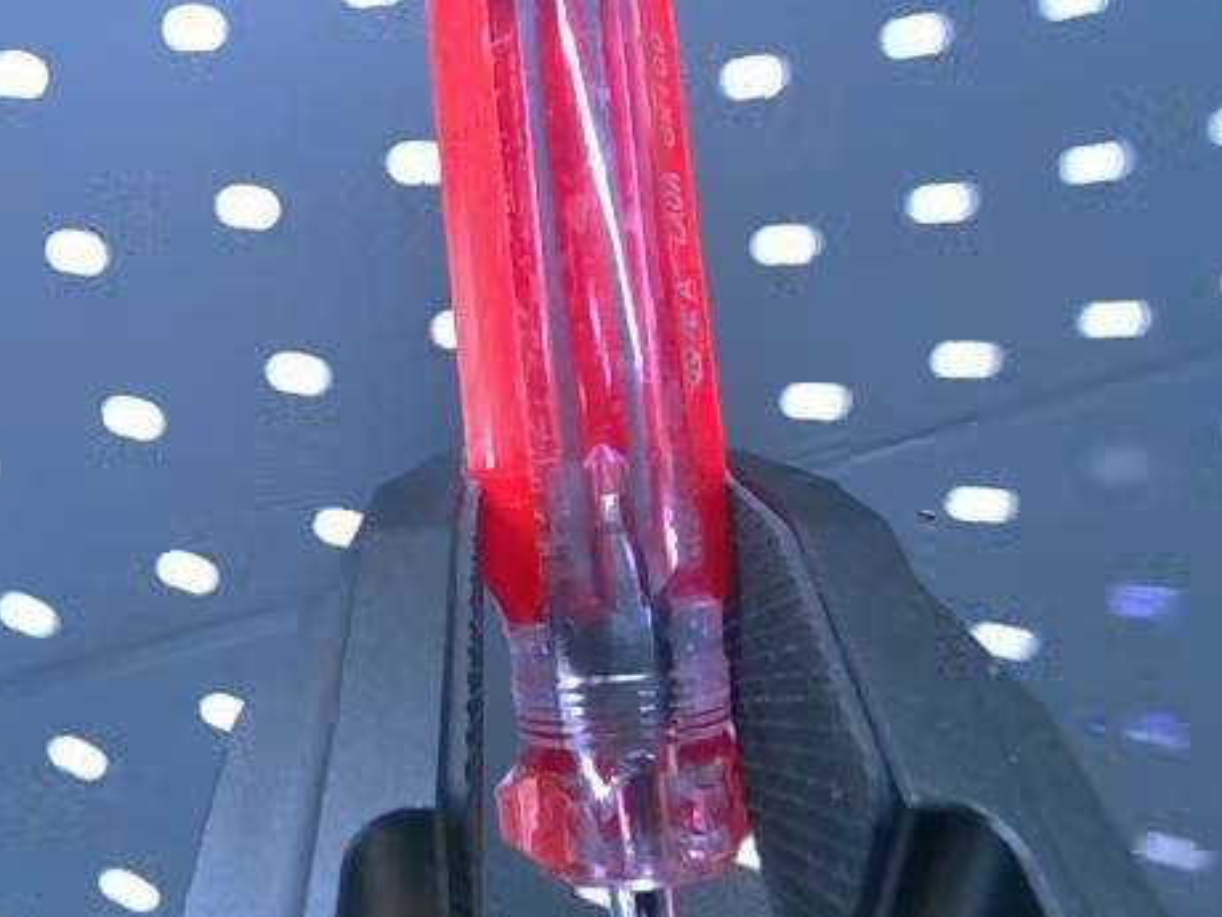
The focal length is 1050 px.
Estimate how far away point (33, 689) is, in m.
0.148
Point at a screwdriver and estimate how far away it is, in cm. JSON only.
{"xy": [596, 455], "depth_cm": 8.7}
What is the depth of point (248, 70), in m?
0.135
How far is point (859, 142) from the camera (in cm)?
13.9
